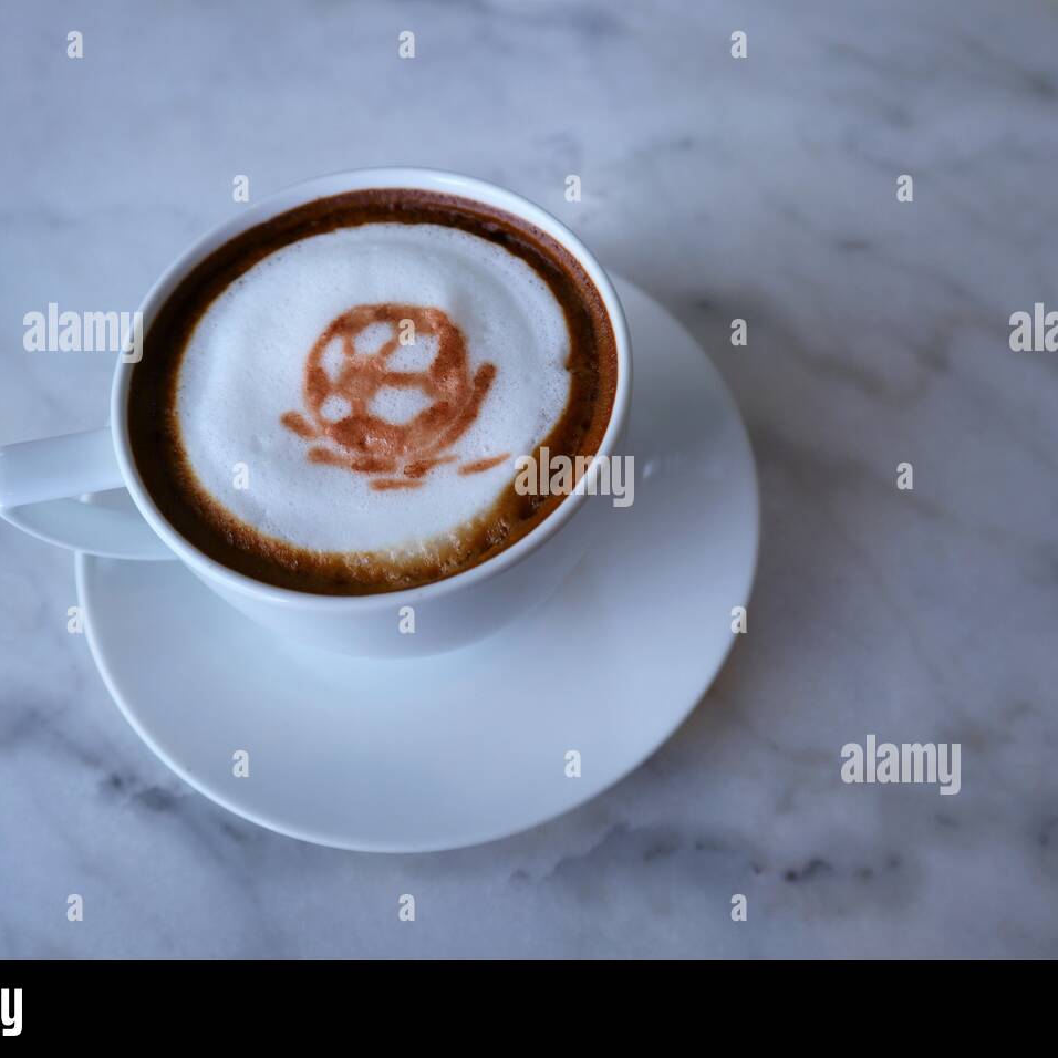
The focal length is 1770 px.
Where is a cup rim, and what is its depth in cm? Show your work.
Position in the image: (309, 196)
Endpoints: (148, 520), (580, 244)
Size in pixels = √((580 - 148)² + (520 - 244)²) = 513 px
True size ≈ 10.1 cm
Depth = focal length · true size / size in pixels = 1770 · 10.1 / 513 = 34.8 cm
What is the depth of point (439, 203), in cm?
36.5
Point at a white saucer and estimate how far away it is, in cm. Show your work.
Position in the image: (478, 694)
Endpoints: (173, 769), (755, 539)
Size in pixels = √((755 - 173)² + (769 - 539)²) = 626 px
True size ≈ 12.3 cm
Depth = focal length · true size / size in pixels = 1770 · 12.3 / 626 = 34.8 cm
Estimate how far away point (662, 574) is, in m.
0.360
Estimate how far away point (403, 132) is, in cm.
46.3
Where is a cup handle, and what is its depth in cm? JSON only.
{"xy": [55, 489], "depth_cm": 33.3}
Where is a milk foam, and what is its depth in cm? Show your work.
Position in the image: (282, 340)
Endpoints: (185, 449), (561, 311)
Size in pixels = √((561 - 185)² + (449 - 311)²) = 401 px
True size ≈ 7.8 cm
Depth = focal length · true size / size in pixels = 1770 · 7.8 / 401 = 34.4 cm
